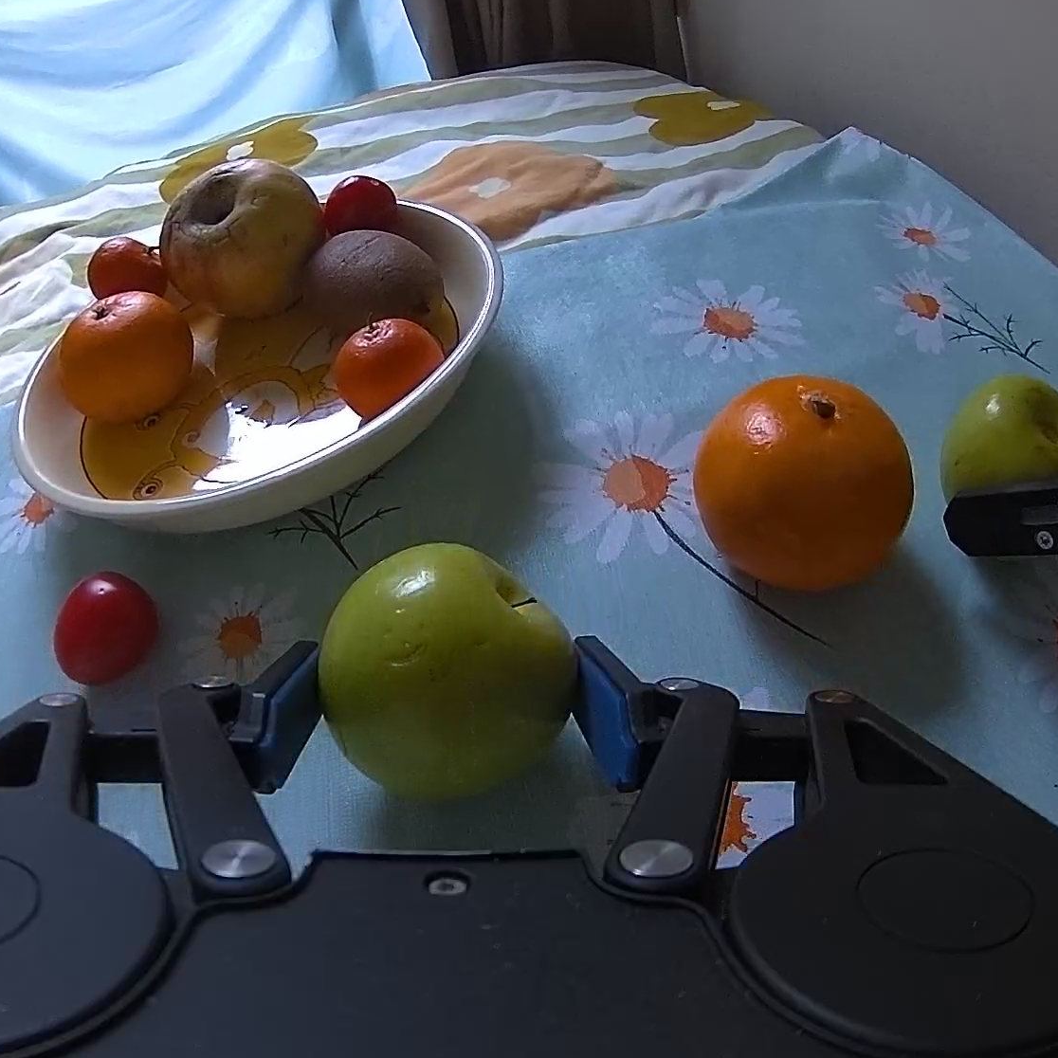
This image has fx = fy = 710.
Pick the item nearer the photo's right edge: the green apple at column 446, row 674 or the small red tomato at column 108, row 618?
a. the green apple b. the small red tomato
a
Which would a vertical shutter slit moving right-to-left across the frame expose last, the green apple at column 446, row 674 or the small red tomato at column 108, row 618?
a. the small red tomato b. the green apple
a
If the camera wanted to lean toward the white bowl at column 261, row 443, which way would it lean, left or right?
a. left b. right
a
If the camera focused exactly on the green apple at column 446, row 674, would the small red tomato at column 108, row 618 be blurred because it lies in front of the focus or behind the focus?
a. in front of the focus b. behind the focus
b
